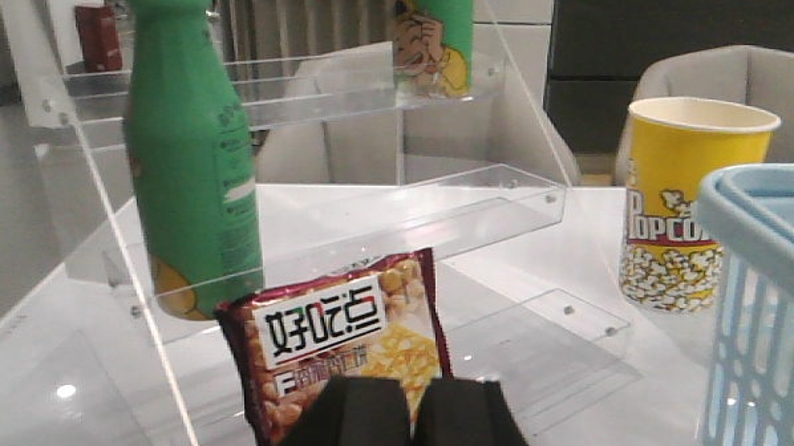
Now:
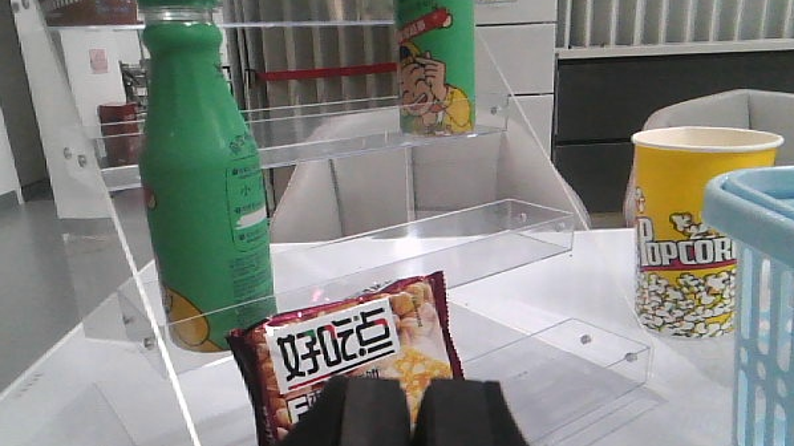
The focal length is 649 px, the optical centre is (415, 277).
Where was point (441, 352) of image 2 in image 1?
[427, 328]
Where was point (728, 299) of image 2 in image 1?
[710, 276]
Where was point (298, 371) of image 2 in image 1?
[285, 347]
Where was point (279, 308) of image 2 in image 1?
[267, 281]
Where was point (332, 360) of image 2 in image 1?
[319, 337]
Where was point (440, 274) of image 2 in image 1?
[429, 250]
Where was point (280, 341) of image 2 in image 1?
[269, 318]
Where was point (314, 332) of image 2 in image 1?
[302, 309]
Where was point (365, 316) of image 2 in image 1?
[354, 294]
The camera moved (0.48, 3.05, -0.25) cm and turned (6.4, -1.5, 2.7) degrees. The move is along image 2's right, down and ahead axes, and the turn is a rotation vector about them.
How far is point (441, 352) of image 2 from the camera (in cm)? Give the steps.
Same point in image 1: (427, 328)
Lens distortion: small
Without the rotation = (427, 328) rotated by (-6.4, 1.5, -2.7) degrees = (448, 401)
Parallax in y = 401 - 352 = 49 px
Pixels from centre = 401 - 277 = 124 px
Depth = (focal length * move down - pixels from centre * move ahead) / parallax = (649 * 3.05 - 124 * (-0.25)) / 49 = (1979.45 - (-31)) / 49 = 2010.45 / 49 = 41.0 cm
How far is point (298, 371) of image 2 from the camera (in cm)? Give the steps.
Same point in image 1: (285, 347)
Lens distortion: small
Without the rotation = (285, 347) rotated by (-6.4, 1.5, -2.7) degrees = (306, 427)
Parallax in y = 427 - 371 = 56 px
Pixels from centre = 427 - 277 = 150 px
Depth = (focal length * move down - pixels from centre * move ahead) / parallax = (649 * 3.05 - 150 * (-0.25)) / 56 = (1979.45 - (-37.5)) / 56 = 2016.95 / 56 = 36.0 cm
